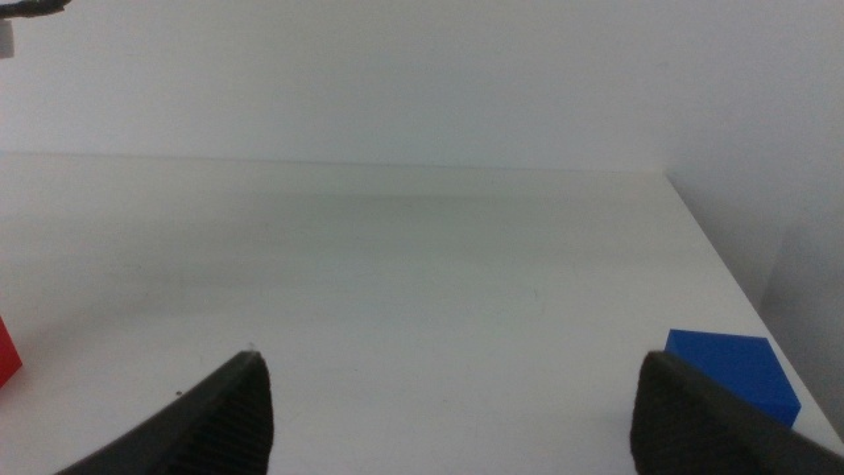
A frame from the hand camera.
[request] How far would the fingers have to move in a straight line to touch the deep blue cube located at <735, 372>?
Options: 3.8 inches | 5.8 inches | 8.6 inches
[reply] 8.6 inches
